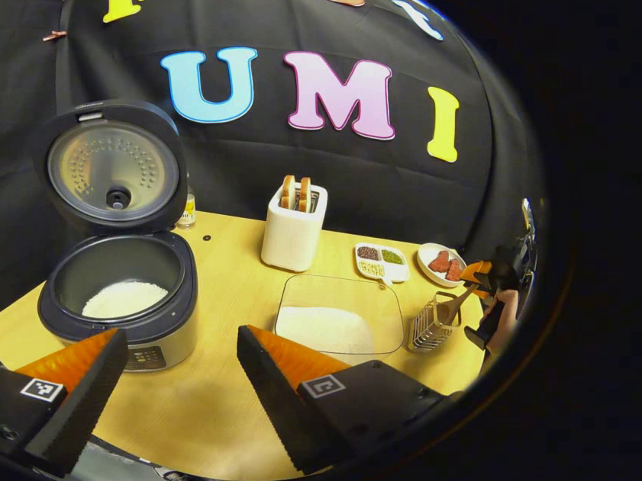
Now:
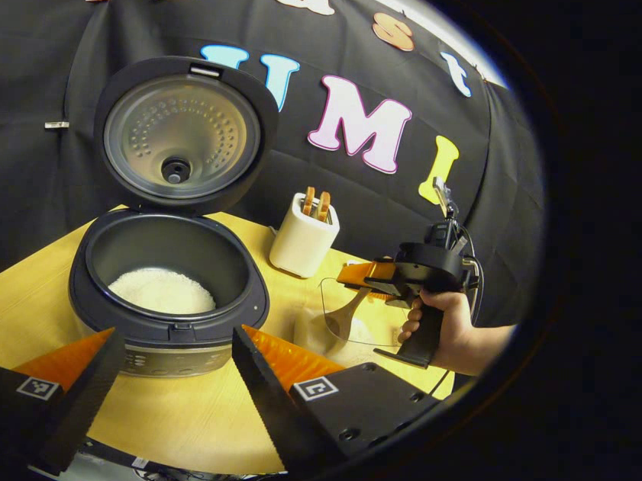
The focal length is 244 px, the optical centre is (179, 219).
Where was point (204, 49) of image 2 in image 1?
[163, 61]
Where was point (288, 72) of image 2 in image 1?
[248, 60]
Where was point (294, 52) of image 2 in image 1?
[247, 38]
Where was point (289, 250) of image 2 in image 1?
[275, 245]
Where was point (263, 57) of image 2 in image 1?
[219, 53]
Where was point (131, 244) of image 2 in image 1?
[103, 263]
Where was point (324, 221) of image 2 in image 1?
[302, 210]
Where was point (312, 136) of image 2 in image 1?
[293, 119]
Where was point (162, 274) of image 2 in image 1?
[138, 285]
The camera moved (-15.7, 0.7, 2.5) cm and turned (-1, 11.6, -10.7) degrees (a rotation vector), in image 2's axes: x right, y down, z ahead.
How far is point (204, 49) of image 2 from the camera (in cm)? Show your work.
Same point in image 1: (163, 61)
Lens distortion: too large to triangulate
Estimated depth ≈ 64.1 cm
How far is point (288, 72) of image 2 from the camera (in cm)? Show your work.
Same point in image 1: (248, 60)
Lens distortion: too large to triangulate
Estimated depth ≈ 59.0 cm
